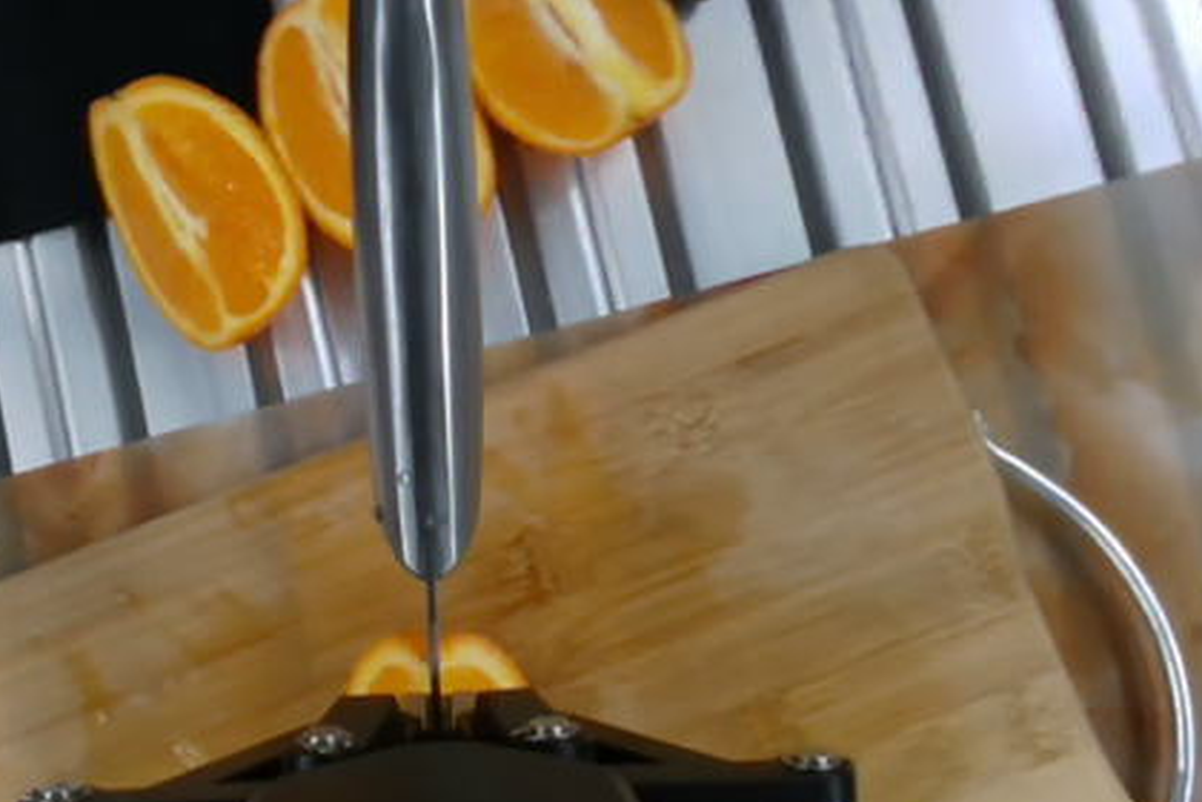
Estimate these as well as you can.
Q: If I pad the canvas so the orange located at (198, 193) ends up centred, which side needs no padding, right or left?
A: Right
Q: If a second camera were placed far out along the first camera's view direction, facing back at it, which object would it see as more distant, the orange located at (198, 193) or the knife located at (410, 52)?
A: The knife
Q: Which way should I slide the crop box to centre the orange located at (198, 193), left or right?
A: Left
Q: Would the orange located at (198, 193) lead if the knife located at (410, 52) and the orange located at (198, 193) got reeled in toward the camera together?
A: No
